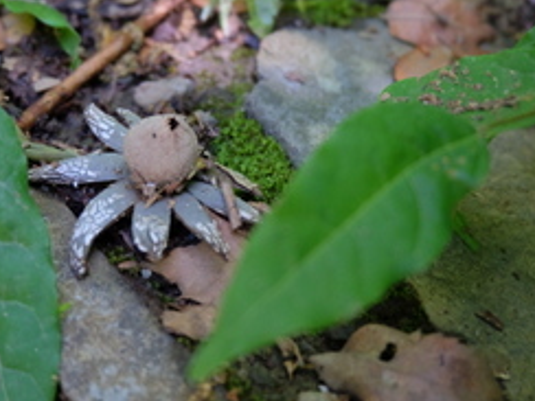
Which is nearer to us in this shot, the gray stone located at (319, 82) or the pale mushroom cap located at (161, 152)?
the pale mushroom cap
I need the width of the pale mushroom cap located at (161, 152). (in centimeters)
2.1 centimetres
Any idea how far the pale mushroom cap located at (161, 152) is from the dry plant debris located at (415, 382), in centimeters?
8.2 centimetres
